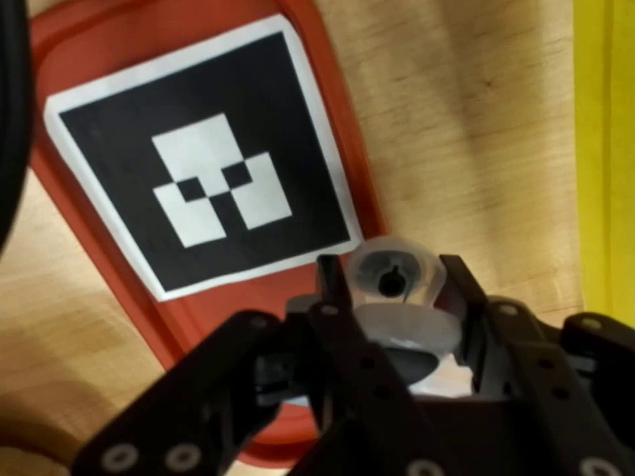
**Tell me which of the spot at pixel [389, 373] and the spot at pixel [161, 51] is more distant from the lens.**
The spot at pixel [161, 51].

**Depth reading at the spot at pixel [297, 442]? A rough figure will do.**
265 mm.

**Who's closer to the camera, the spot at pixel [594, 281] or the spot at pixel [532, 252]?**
The spot at pixel [594, 281].

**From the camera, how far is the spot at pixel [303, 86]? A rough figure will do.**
169 mm.

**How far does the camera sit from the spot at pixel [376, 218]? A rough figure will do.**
199 mm.

